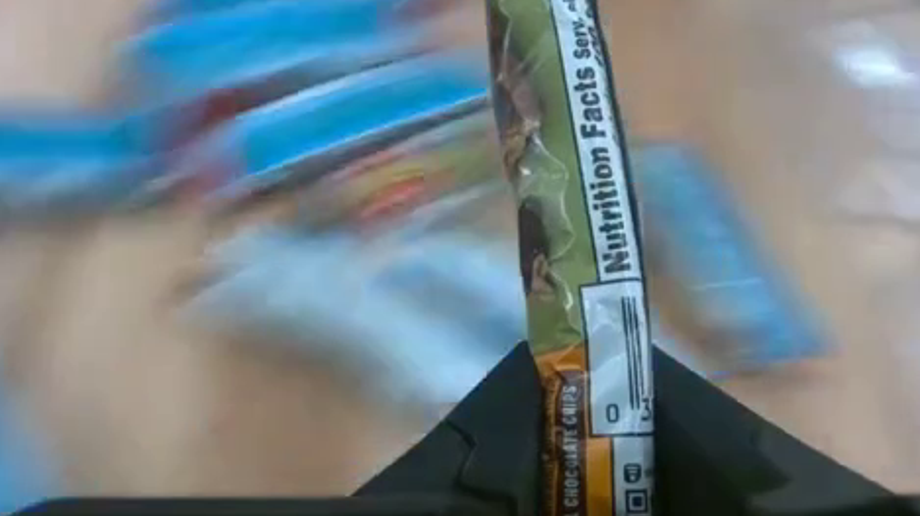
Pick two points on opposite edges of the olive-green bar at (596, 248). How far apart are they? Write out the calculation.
Physical span ≈ 1.6 cm
Opposite edges: (521, 257), (640, 243)
Apparent span = √((640 − 521)² + (257 − 243)²) = 120 px
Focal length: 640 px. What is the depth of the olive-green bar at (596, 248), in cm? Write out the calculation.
Depth = focal length × physical span ÷ apparent span = 640 × 1.6 ÷ 120 = 8.5 cm
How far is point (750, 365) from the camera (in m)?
0.253
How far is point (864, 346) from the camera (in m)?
0.275
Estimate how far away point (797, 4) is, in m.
0.421
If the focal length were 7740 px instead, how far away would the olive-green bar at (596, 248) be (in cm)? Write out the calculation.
Depth = focal length × physical span ÷ apparent span = 7740 × 1.6 ÷ 120 = 103.2 cm
